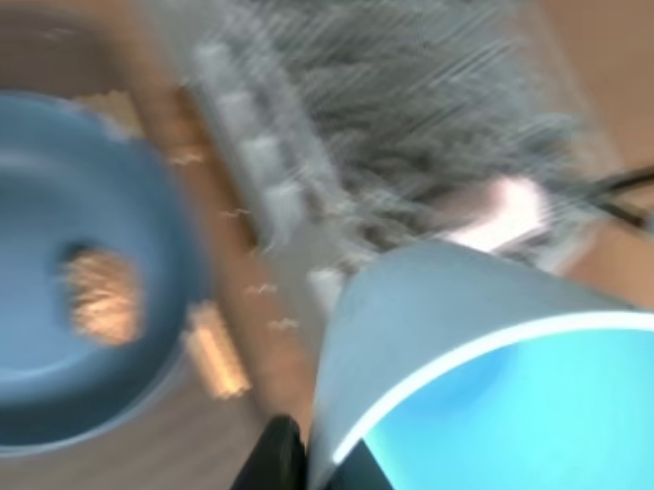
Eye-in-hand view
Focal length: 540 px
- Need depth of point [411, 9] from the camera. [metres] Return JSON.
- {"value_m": 0.653}
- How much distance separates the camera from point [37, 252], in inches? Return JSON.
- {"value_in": 13.1}
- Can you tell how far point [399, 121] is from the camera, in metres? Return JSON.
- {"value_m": 0.596}
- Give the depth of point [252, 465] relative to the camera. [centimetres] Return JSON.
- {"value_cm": 7.1}
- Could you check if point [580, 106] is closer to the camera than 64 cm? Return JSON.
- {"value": false}
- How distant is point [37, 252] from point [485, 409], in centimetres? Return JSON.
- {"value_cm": 29.3}
